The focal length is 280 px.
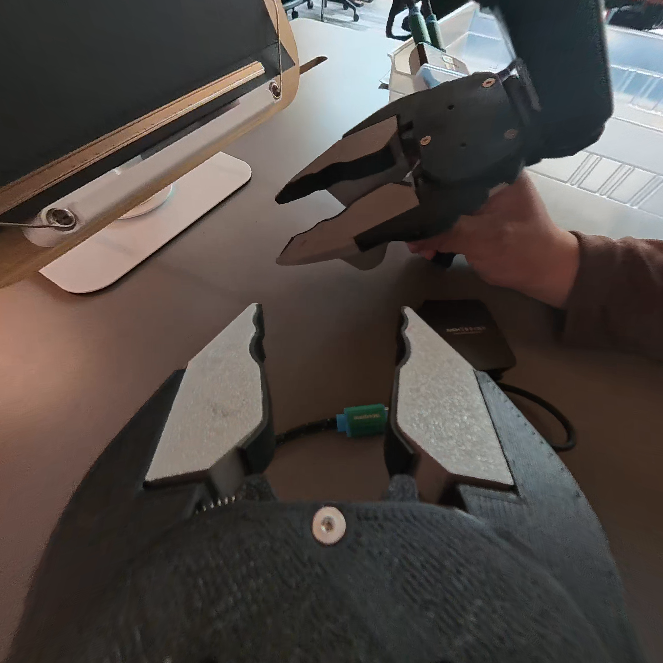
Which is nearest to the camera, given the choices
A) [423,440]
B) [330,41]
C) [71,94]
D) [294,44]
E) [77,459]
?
[423,440]

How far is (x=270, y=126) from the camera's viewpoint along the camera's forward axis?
1.235 feet

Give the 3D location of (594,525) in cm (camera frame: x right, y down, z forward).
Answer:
(5.1, 3.8, 5.4)

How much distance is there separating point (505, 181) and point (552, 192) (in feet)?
0.531

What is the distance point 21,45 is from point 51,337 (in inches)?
7.03

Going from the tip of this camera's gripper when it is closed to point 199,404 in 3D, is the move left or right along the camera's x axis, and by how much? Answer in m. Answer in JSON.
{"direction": "left", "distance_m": 0.037}

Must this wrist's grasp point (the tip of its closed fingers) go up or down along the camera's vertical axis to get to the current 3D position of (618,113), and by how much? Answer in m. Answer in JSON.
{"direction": "up", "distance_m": 0.226}

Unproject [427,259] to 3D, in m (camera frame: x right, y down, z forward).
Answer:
(0.091, -0.068, 0.264)

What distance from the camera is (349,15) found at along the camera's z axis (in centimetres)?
289.1

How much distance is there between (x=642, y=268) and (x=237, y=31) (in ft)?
1.079

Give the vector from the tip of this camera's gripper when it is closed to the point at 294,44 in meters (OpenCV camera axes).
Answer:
(-0.033, -0.243, 0.098)

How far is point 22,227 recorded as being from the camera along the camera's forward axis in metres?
0.143

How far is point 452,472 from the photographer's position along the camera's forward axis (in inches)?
2.44

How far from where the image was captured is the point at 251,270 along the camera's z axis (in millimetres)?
254

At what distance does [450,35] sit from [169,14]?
0.303m

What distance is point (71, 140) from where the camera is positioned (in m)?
0.151

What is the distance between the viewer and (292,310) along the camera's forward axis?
234 mm

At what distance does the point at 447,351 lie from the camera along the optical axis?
0.322 ft

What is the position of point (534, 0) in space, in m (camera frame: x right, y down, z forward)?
(0.068, -0.110, 0.093)

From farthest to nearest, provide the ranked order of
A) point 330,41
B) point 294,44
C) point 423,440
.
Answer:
point 330,41
point 294,44
point 423,440

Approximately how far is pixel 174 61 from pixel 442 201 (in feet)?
0.641

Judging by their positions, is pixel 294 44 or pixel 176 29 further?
pixel 294 44

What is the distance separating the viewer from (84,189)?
15.3 centimetres

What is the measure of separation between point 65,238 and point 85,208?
0.067 feet

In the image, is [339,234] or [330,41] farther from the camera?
[330,41]

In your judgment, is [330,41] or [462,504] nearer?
[462,504]

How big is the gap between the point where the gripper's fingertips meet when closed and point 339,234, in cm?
4.8
